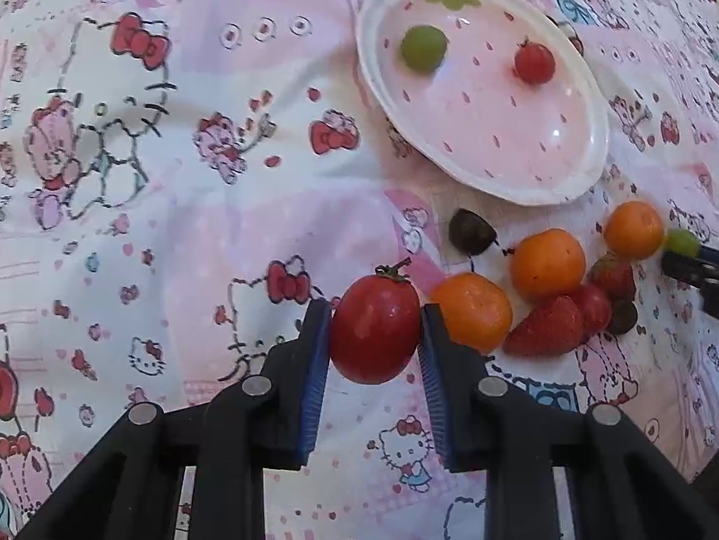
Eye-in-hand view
**Hooking the pink strawberry-pattern plate at x=516, y=141 and towing it rightward across the picture would take it which way, toward the centre or away from the centre? Format: JSON**
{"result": "away from the centre"}

**Loading items starting from the right side of the image, is the strawberry at x=551, y=329 loaded before or after the green grape at x=423, y=46? Format: JSON**
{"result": "before"}

**Splitting the picture with one vertical line so the green grape at x=423, y=46 and the strawberry at x=551, y=329 land on different sides, which side gets the green grape at x=423, y=46: right or left? Format: JSON**
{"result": "left"}

**Sweeping sideways from the photo's centre, which direction gets you to the dark fruit at x=471, y=234 before you hit the edge, left or right? Format: JSON**
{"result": "right"}

